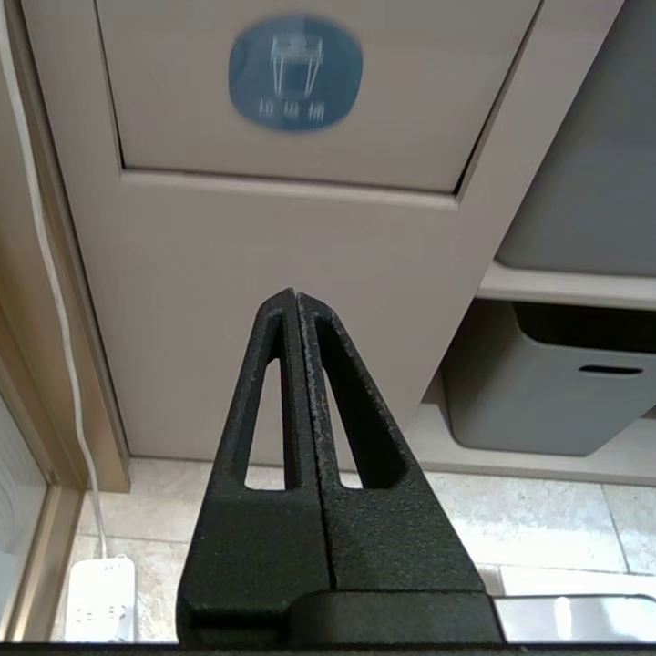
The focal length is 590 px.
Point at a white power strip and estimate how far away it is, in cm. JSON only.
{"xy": [100, 593], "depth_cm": 83.7}
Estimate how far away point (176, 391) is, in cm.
83.7
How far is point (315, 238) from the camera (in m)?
0.583
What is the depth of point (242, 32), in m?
0.427
